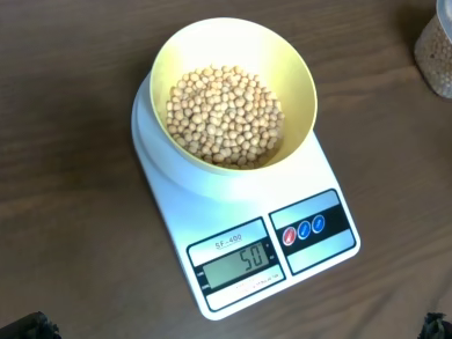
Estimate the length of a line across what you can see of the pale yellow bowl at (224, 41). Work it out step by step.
True size ~ 11.6 cm
Opposite edges: (192, 24), (273, 165)
Size in the image = sqrt((273 - 192)**2 + (165 - 24)**2) = 163 px
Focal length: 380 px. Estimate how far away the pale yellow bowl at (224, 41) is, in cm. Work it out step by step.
Depth = focal length * true size / size in the image = 380 * 11.6 / 163 = 27.0 cm
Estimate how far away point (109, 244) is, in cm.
29.8
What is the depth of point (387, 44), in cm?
41.6
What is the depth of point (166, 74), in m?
0.271
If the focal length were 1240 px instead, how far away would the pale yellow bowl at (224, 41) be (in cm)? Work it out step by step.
Depth = focal length * true size / size in the image = 1240 * 11.6 / 163 = 88.2 cm
